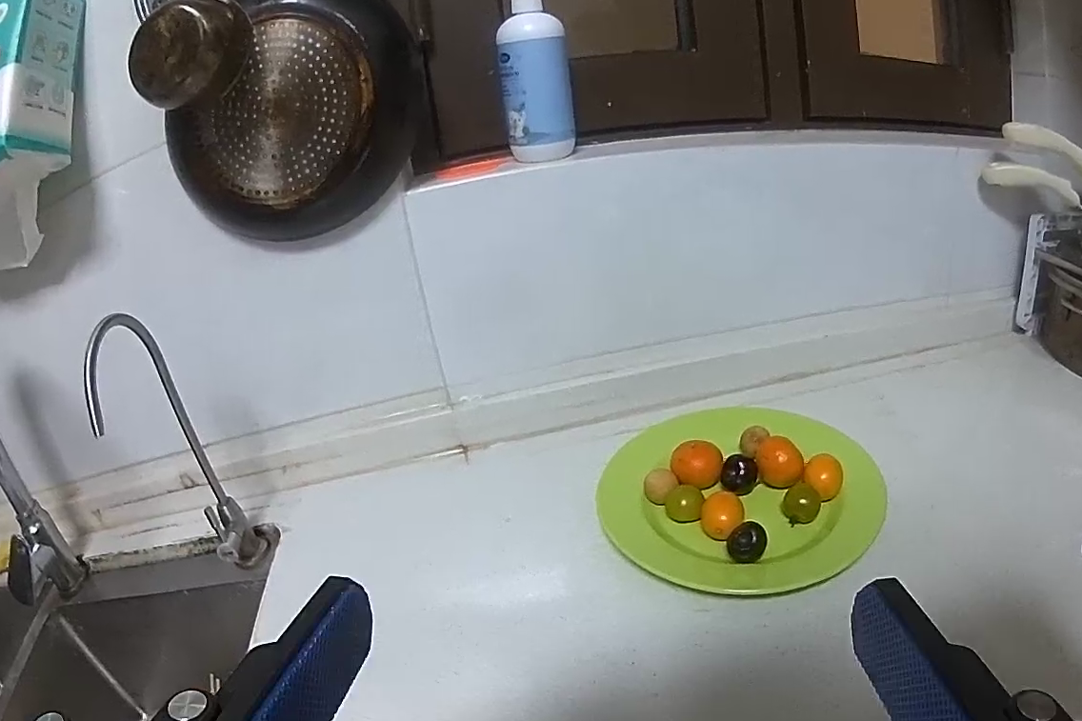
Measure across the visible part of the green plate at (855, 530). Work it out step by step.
True size ≈ 21.8 cm
Opposite edges: (595, 501), (887, 501)
Apparent size = 887 − 595 = 292 px
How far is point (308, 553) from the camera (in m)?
0.436
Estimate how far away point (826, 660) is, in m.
0.307
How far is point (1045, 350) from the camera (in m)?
0.601
